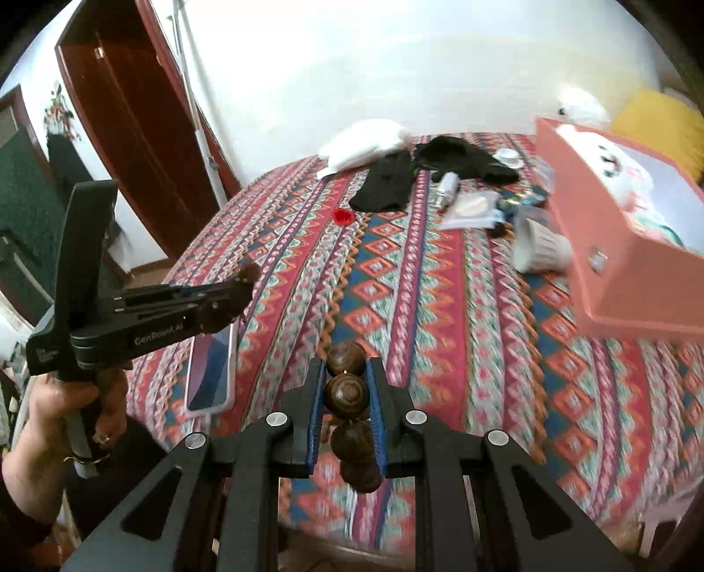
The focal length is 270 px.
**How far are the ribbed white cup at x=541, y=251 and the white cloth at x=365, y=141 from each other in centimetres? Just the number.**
43.5

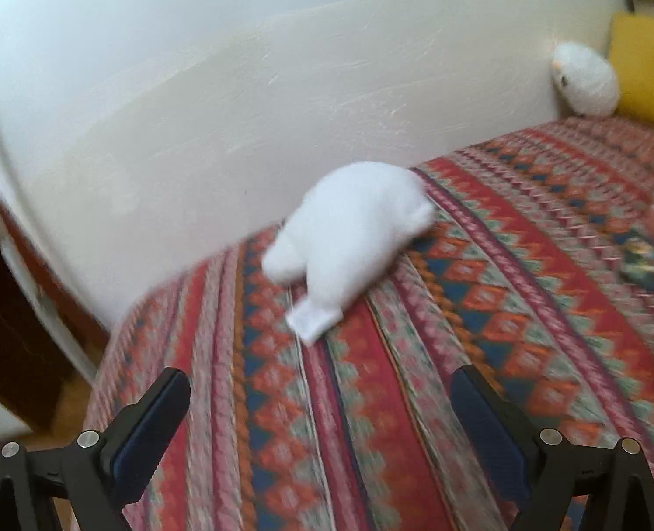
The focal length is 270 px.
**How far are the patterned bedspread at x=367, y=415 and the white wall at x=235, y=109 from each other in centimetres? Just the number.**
49.6

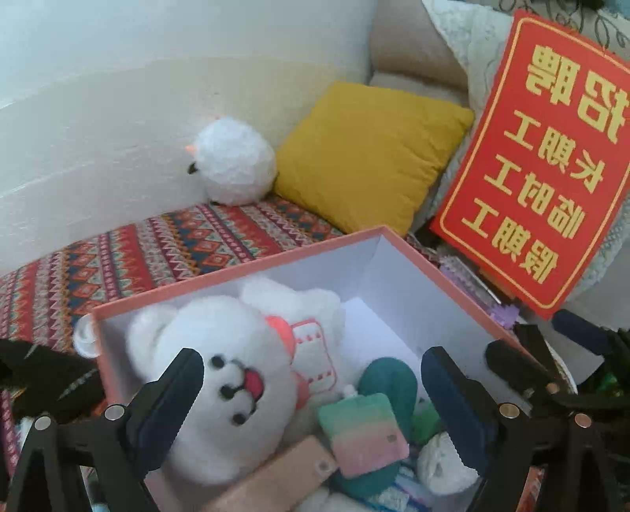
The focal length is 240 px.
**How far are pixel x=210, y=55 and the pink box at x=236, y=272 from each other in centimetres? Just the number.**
51.0

